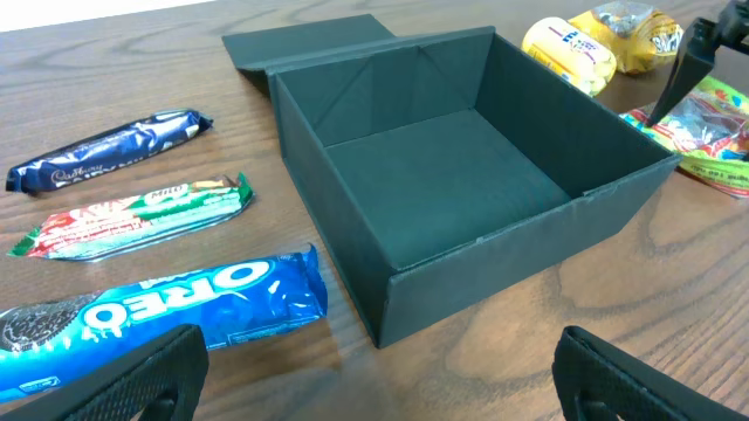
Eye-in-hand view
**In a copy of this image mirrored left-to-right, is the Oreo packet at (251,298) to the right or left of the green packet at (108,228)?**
left

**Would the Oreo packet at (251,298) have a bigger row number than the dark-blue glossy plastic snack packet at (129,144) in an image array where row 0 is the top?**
yes

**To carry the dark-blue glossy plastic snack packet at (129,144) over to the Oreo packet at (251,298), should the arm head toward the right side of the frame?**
yes

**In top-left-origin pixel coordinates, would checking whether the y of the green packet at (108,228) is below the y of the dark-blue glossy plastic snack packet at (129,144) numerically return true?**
no

